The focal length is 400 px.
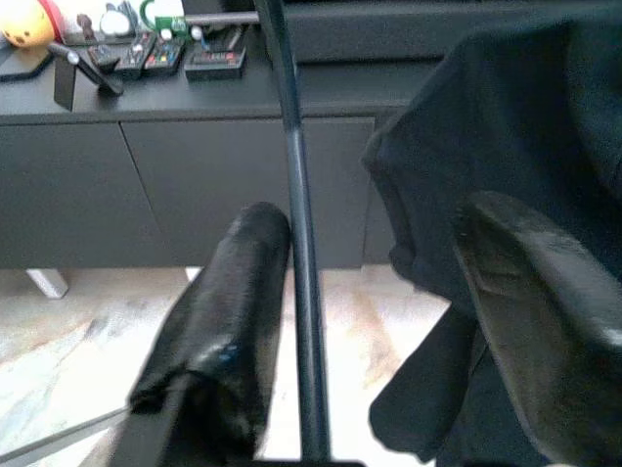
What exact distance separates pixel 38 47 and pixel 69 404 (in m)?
0.76

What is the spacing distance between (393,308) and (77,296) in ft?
2.79

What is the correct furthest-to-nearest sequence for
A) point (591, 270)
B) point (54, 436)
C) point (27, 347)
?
point (27, 347) > point (54, 436) > point (591, 270)

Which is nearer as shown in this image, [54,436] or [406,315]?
[54,436]

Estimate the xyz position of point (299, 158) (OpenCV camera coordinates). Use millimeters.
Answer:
(-3, -20, 107)

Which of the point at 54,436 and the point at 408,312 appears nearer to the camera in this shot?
the point at 54,436

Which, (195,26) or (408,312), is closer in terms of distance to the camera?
(195,26)

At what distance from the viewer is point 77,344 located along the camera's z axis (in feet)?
3.14

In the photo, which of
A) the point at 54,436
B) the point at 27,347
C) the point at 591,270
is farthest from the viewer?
the point at 27,347

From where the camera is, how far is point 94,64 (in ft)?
2.32

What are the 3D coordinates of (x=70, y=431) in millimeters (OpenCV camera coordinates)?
(-392, 322, 645)

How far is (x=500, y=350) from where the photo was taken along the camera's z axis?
0.08 metres

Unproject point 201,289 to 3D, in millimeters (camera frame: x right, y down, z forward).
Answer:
(-18, 9, 65)

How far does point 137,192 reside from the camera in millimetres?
698

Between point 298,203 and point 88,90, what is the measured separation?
0.71m

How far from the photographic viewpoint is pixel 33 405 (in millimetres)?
849

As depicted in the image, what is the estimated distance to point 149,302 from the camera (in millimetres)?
1049

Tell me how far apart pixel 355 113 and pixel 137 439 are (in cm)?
55.6

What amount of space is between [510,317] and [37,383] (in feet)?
3.57

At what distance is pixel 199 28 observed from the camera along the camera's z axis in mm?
795

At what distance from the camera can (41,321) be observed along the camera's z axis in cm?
101.4

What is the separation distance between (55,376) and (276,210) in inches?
40.87

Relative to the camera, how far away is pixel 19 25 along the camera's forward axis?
0.81 m
